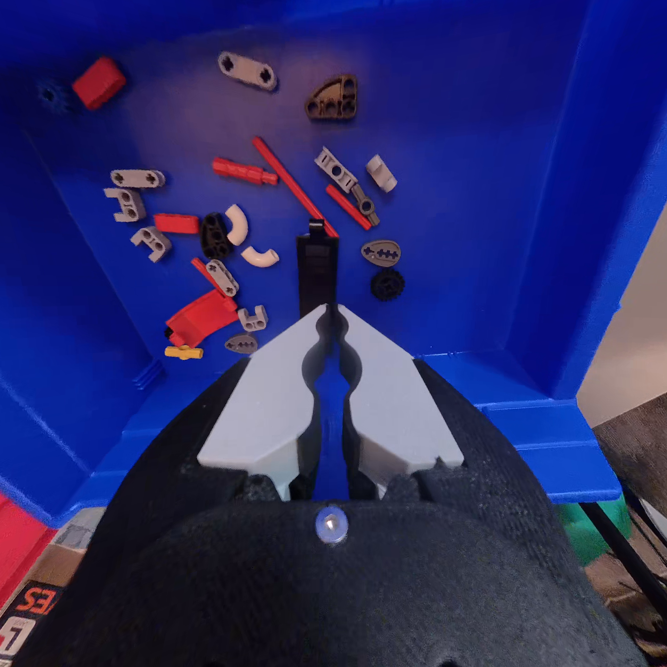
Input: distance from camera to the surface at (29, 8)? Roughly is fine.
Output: 10cm from the camera.
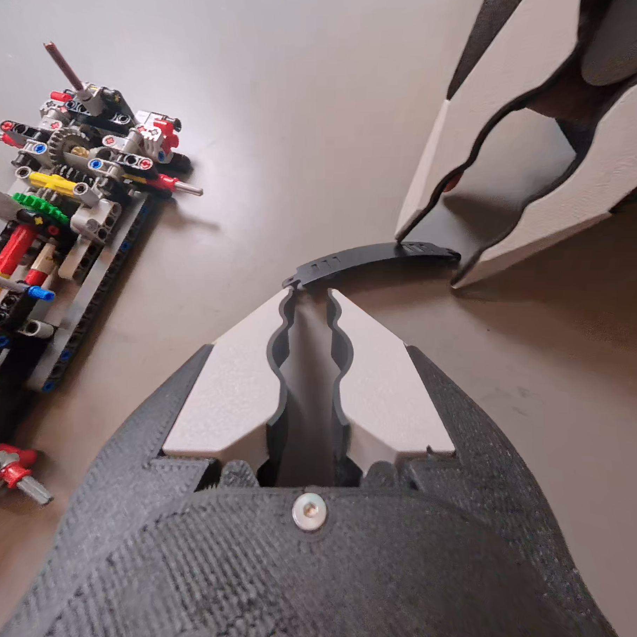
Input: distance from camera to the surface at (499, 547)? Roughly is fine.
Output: 5cm from the camera.
